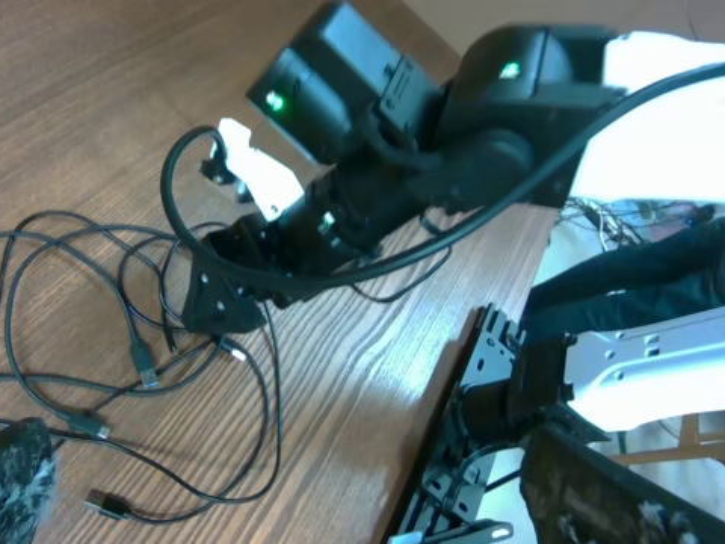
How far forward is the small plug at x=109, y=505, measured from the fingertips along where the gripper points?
around 17.8 cm
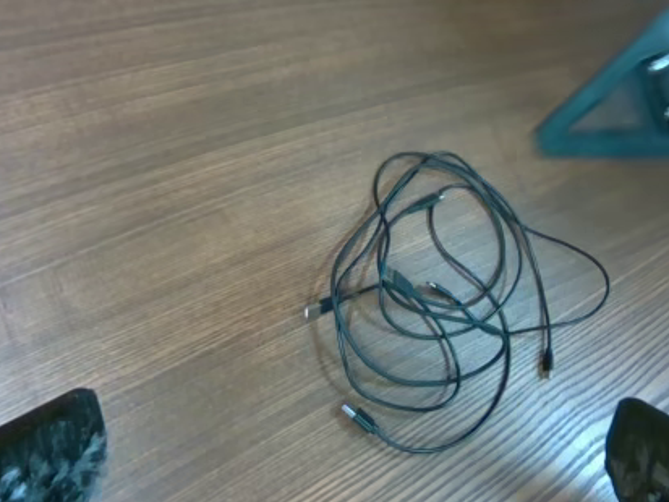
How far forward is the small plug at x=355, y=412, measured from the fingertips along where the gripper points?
around 24.3 cm
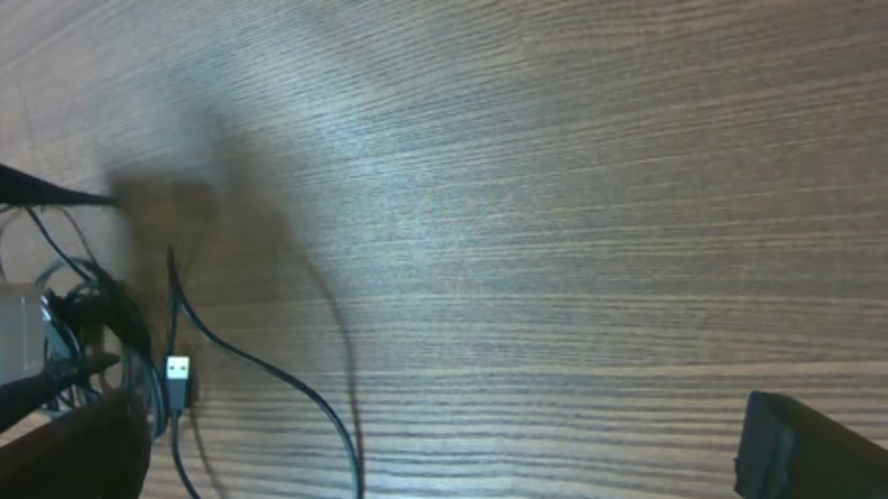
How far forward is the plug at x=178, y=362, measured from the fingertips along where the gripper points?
around 21.5 cm
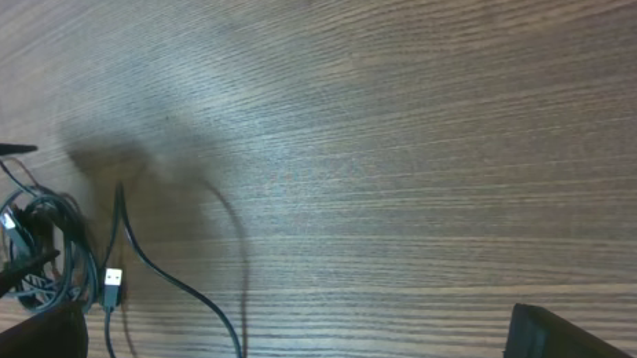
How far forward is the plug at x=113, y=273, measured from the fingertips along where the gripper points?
around 21.5 cm
